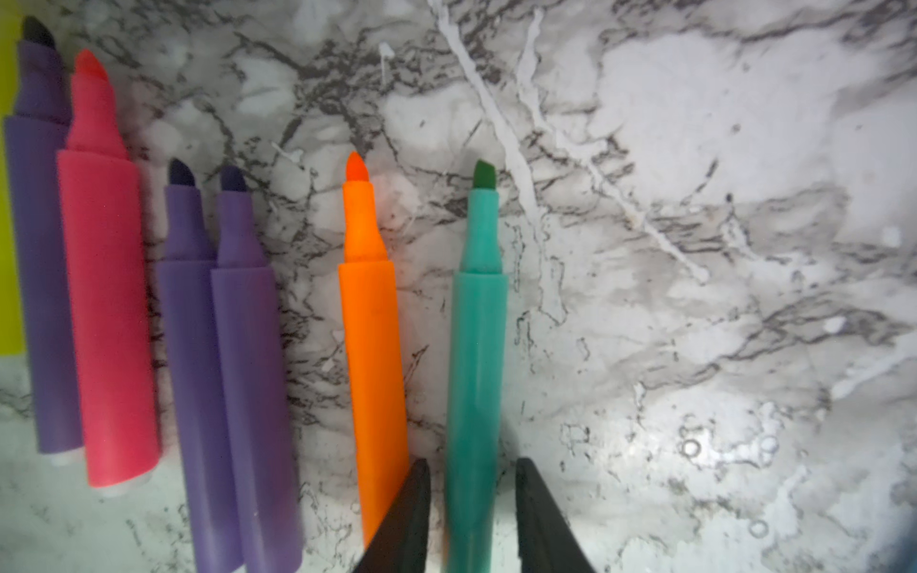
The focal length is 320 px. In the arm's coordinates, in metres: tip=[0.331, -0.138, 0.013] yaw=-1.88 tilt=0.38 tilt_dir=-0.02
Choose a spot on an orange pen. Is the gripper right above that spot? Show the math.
Orange pen: at (367, 269)
Where the gripper would land: (469, 473)
Offset right in the image ≈ -0.026 m
Offset up in the image ≈ 0.057 m
Image right, in the arm's axes = (cos(yaw), sin(yaw)) = (cos(-1.88), sin(-1.88)) = (-0.304, -0.953)
Image up, in the arm's axes = (-sin(yaw), cos(yaw)) = (0.953, -0.304)
Move = offset right × image right + offset up × image up = -0.026 × (-0.304, -0.953) + 0.057 × (0.953, -0.304) = (0.062, 0.007) m
Goal = tip + move = (0.331, -0.138) + (0.062, 0.007) = (0.393, -0.131) m
Distance to move = √(0.062² + 0.007²) = 0.062 m
Lined up (within 0.02 m)? 0.062 ≥ 0.02, so no
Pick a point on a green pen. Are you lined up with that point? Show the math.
Green pen: at (479, 287)
Where the gripper would land: (469, 473)
Offset right in the image ≈ 0.003 m
Offset up in the image ≈ 0.052 m
Image right, in the arm's axes = (cos(yaw), sin(yaw)) = (cos(-1.88), sin(-1.88)) = (-0.304, -0.953)
Image up, in the arm's axes = (-sin(yaw), cos(yaw)) = (0.953, -0.304)
Move = offset right × image right + offset up × image up = 0.003 × (-0.304, -0.953) + 0.052 × (0.953, -0.304) = (0.049, -0.019) m
Goal = tip + move = (0.331, -0.138) + (0.049, -0.019) = (0.380, -0.157) m
Distance to move = √(0.049² + (-0.019)²) = 0.053 m
Lined up (within 0.02 m)? 0.053 ≥ 0.02, so no
